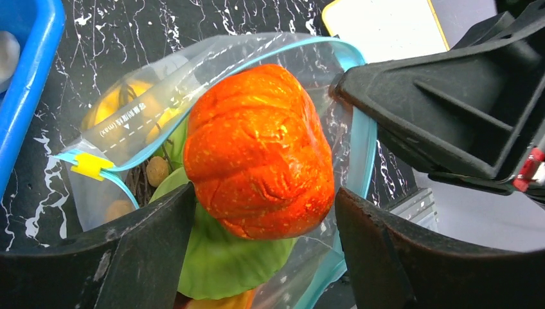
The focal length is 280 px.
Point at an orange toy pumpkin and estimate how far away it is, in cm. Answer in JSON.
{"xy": [258, 167], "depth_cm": 10.2}
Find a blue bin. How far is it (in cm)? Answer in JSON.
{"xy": [35, 18], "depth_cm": 23.7}
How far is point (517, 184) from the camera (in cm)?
12.2
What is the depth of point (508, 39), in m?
0.13
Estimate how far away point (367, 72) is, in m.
0.13
